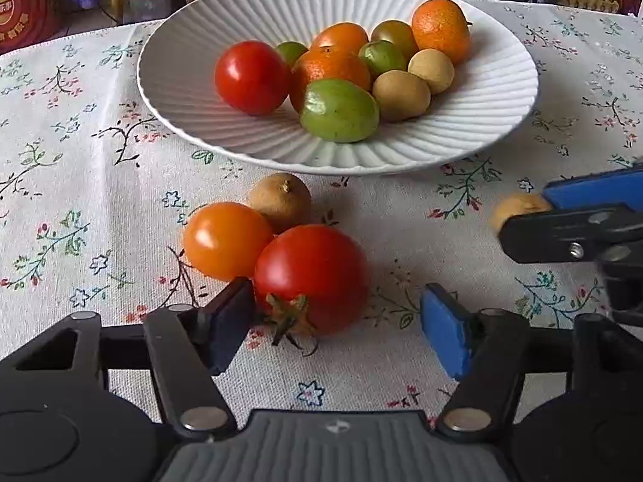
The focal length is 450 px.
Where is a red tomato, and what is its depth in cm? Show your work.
Location: (312, 277)
Edge pixels: (262, 250), (366, 300)
Apparent span = √((366 − 262)² + (300 − 250)²) = 115 px
Actual span ≈ 3.7 cm
Depth = focal length × actual span ÷ apparent span = 450 × 3.7 ÷ 115 = 14.5 cm
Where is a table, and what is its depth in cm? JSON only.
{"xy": [21, 166], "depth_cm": 20.4}
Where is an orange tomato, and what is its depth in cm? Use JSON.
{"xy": [228, 241], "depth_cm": 15.3}
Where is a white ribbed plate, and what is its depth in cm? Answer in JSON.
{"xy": [471, 136], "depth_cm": 17.6}
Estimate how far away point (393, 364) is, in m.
0.14
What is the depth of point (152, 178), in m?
0.20
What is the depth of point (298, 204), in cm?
17.3
